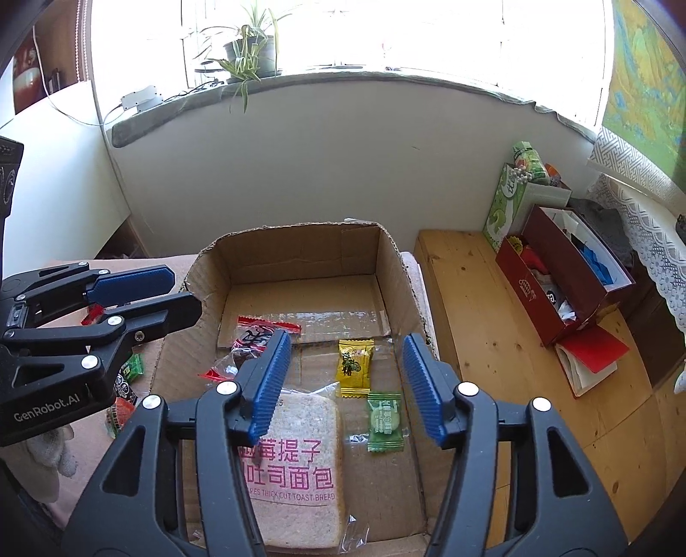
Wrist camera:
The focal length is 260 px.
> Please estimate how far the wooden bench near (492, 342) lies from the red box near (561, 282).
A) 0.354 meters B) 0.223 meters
B)
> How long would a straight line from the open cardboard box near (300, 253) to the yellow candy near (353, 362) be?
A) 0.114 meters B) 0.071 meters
A)
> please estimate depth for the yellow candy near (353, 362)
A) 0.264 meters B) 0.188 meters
B)
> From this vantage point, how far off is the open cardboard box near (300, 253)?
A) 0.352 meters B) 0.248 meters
B)
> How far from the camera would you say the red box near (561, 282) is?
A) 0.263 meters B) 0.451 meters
B)
